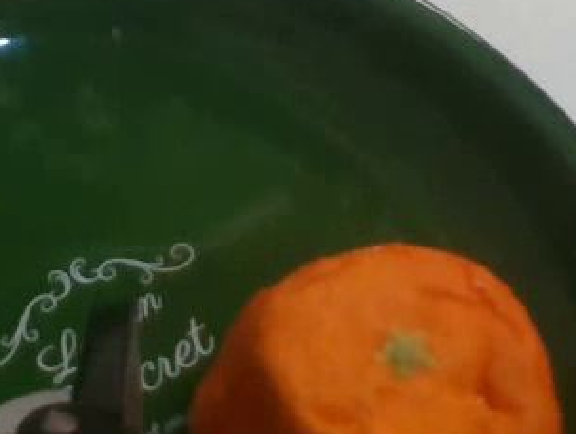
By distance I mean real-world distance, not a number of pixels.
Please give distance of the point at (468, 124) from the point at (480, 27).
61 mm
How far off is the point at (561, 138) from whoever took this picture?
256 mm
What's the camera depth reading for the point at (189, 292)?
248 mm
What's the 3D distance the point at (270, 252) to the point at (519, 227)?
54 mm
